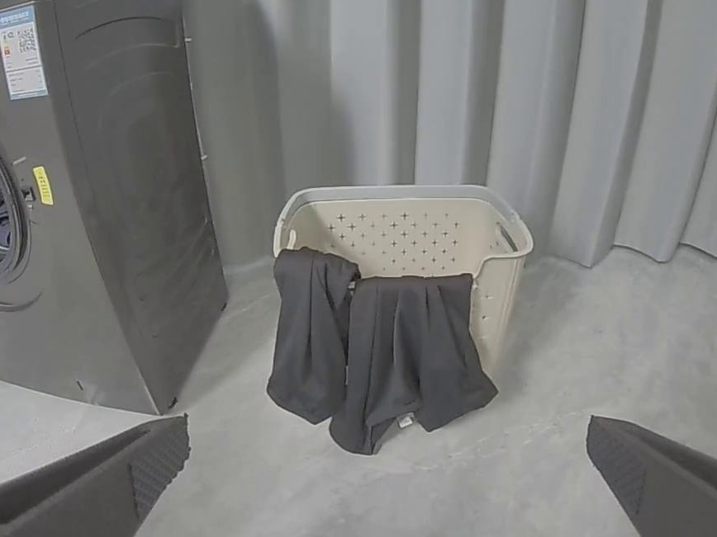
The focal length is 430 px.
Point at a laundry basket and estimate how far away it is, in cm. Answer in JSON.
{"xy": [395, 231], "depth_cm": 82.4}
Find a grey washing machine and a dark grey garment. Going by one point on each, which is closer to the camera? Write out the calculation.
Grey washing machine: at (15, 63), depth ≈ 41.6 cm
Dark grey garment: at (306, 385), depth ≈ 54.5 cm
Depths: 41.6 < 54.5
Answer: grey washing machine
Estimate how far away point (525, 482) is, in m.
0.59
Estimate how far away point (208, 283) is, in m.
0.91
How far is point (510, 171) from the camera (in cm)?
105.3
